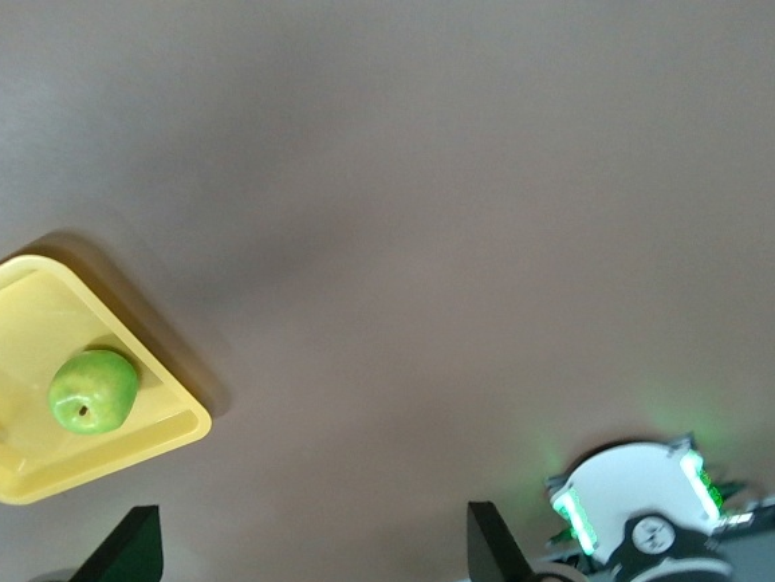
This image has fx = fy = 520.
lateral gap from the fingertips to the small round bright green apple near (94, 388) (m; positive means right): -0.225
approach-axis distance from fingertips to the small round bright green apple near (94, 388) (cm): 32.1
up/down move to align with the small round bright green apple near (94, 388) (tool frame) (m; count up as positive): -0.038
